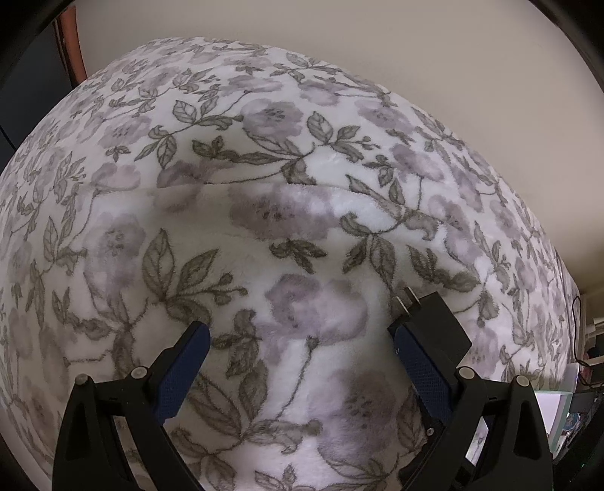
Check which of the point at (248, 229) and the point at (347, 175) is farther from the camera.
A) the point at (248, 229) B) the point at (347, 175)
B
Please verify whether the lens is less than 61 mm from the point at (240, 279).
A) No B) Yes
A
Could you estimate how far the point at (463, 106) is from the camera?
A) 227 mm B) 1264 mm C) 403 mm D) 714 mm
A
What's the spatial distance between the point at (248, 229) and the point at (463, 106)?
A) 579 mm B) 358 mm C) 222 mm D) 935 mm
B
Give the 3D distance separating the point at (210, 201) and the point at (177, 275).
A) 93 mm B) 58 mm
B
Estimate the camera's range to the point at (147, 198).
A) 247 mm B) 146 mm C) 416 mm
B
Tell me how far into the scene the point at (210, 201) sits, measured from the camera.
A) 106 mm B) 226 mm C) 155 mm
C
